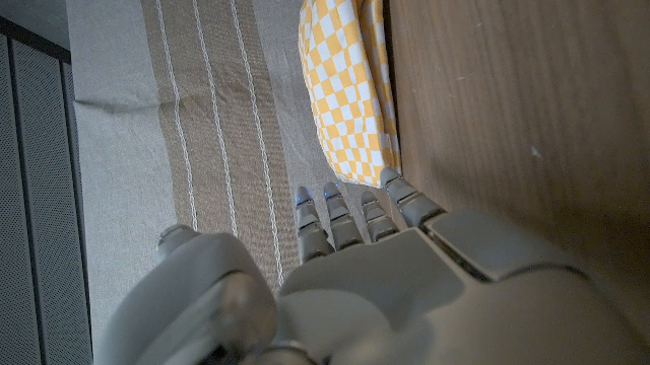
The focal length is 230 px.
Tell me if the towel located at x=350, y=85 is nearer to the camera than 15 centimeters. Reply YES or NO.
NO

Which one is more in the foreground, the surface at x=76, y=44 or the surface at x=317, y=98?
surface at x=317, y=98

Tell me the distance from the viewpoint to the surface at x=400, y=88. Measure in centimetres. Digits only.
25.9

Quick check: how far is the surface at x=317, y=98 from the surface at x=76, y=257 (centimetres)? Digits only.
150.7

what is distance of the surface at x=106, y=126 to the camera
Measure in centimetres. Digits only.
64.4

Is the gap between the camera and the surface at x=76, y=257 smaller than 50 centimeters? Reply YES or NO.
NO

